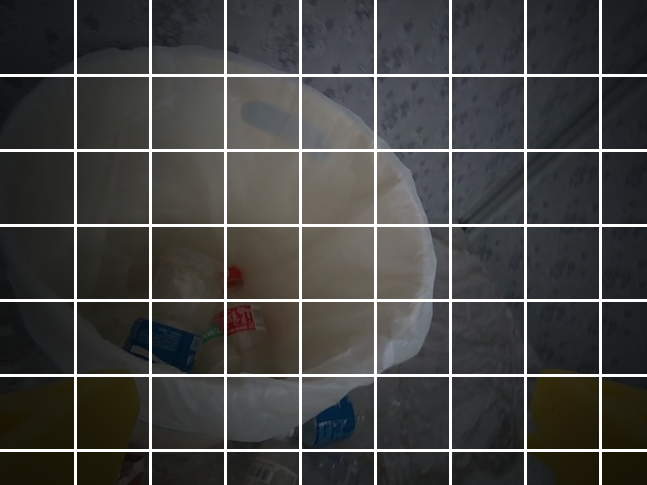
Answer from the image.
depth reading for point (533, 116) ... 643 mm
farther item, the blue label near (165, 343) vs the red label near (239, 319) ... The red label
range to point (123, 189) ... 340 mm
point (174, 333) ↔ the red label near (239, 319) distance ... 123 mm
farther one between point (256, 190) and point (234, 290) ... Point (234, 290)
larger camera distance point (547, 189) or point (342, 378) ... Point (547, 189)
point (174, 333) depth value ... 330 mm
